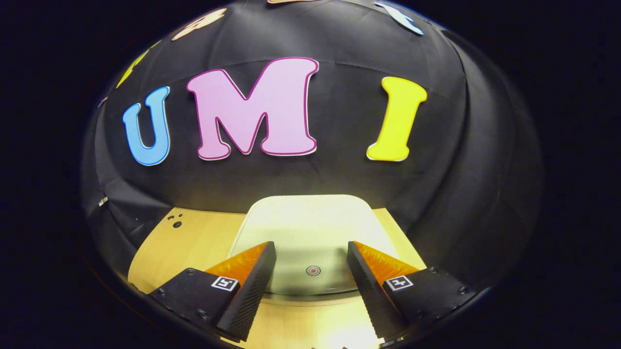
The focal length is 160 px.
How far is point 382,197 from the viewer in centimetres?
55.8

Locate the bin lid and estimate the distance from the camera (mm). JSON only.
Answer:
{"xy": [311, 232], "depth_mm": 189}

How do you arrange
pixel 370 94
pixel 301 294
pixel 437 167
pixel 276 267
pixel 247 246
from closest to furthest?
pixel 301 294, pixel 276 267, pixel 247 246, pixel 370 94, pixel 437 167

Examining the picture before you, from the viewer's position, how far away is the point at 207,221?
1.889 ft

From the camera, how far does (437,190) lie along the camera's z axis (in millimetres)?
520

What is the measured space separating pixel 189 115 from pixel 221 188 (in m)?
0.305

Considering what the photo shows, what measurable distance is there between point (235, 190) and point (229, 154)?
15.9 centimetres

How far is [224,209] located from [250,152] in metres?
0.354

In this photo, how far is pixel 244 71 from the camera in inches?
10.18

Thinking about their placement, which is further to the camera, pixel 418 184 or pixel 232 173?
pixel 418 184

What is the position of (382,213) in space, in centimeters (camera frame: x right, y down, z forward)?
(31.5, 16.4, 62.3)

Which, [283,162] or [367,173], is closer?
[283,162]

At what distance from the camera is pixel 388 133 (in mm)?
381

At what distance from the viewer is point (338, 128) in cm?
37.3

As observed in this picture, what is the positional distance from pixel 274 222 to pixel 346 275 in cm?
12.5

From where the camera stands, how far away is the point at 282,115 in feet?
1.112

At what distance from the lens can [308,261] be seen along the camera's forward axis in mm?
145

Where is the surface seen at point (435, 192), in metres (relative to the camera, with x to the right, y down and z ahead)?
(0.560, 0.064, 0.530)
